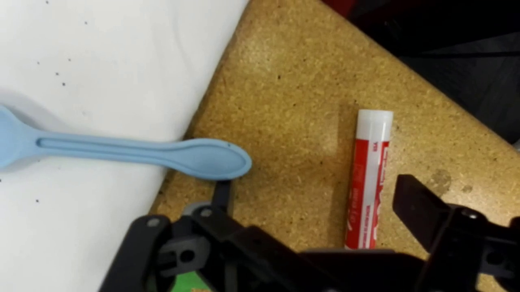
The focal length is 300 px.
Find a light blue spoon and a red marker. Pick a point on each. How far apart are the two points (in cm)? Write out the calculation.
Light blue spoon: pixel (212, 159), depth ≈ 14.2 cm
Red marker: pixel (374, 120), depth ≈ 15.9 cm
Offset across the image ≈ 8.6 cm
Depth offset = 15.9 - 14.2 = 1.7 cm
Straight-line distance = sqrt(offset across the image^2 + depth offset^2) = sqrt(8.6^2 + 1.7^2) = 8.8 cm
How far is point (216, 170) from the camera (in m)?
0.14
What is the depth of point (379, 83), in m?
0.17
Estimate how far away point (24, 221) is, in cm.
13.7
